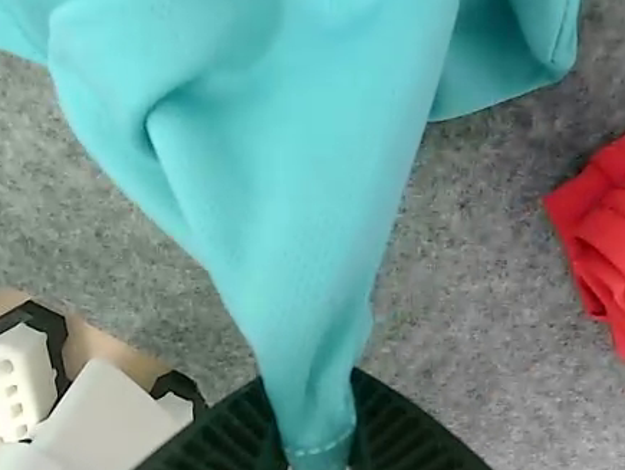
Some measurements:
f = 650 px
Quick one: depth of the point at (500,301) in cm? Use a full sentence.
The distance from the camera to the point at (500,301) is 21.7 cm.
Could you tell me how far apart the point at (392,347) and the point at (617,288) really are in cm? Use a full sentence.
The Euclidean distance from the point at (392,347) to the point at (617,288) measures 8.2 cm.
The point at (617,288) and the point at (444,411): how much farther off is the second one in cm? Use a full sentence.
Along the optical axis, the point at (444,411) is offset behind the point at (617,288) by 6.4 cm.
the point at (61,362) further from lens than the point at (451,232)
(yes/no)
yes
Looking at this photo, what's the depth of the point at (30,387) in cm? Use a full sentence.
In this image, the depth of the point at (30,387) is roughly 22.5 cm.
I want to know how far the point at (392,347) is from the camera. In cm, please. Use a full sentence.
The distance from the camera to the point at (392,347) is 22.7 cm.
